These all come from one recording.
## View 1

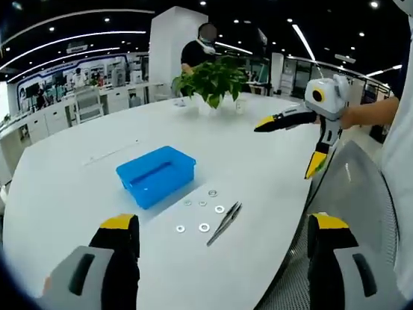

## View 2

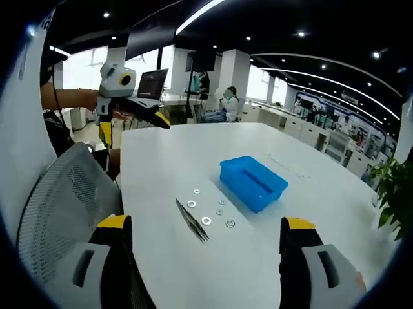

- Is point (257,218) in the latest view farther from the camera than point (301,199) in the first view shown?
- no
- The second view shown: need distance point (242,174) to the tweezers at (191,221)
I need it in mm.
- 230 mm
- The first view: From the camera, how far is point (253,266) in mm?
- 198 mm
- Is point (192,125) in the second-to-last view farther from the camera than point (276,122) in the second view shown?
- no
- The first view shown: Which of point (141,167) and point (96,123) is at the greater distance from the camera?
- point (96,123)
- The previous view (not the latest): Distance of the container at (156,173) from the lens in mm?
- 409 mm
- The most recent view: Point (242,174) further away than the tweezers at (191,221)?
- yes
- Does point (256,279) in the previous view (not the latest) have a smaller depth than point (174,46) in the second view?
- yes
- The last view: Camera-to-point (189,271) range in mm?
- 158 mm
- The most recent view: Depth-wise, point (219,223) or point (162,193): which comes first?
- point (219,223)
